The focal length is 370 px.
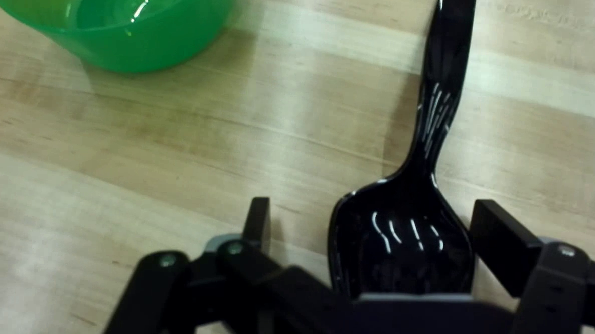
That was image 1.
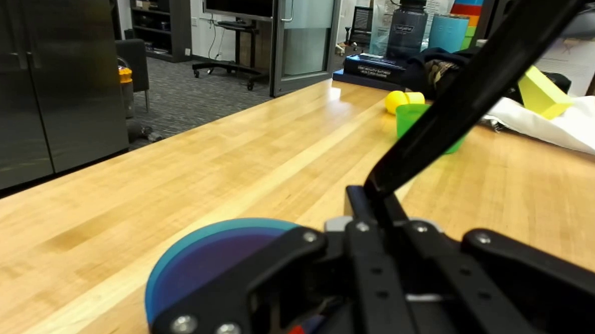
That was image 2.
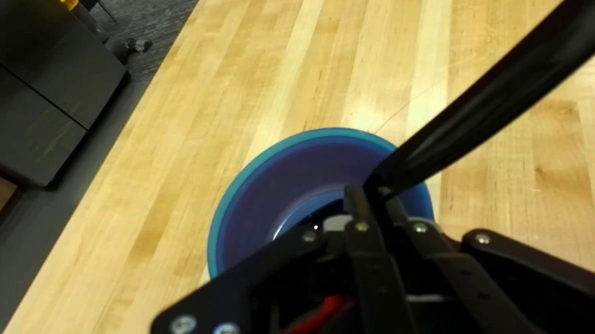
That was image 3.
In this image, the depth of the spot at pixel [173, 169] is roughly thirty-four centimetres.
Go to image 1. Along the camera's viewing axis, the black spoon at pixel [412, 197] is sixteen centimetres out.
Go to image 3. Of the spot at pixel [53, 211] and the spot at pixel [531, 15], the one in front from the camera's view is the spot at pixel [531, 15].
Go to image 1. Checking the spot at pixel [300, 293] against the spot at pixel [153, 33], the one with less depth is the spot at pixel [300, 293].
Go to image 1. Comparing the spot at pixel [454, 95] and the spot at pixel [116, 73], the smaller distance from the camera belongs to the spot at pixel [454, 95].
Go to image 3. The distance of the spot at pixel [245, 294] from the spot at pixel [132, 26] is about three hundred forty-six centimetres.
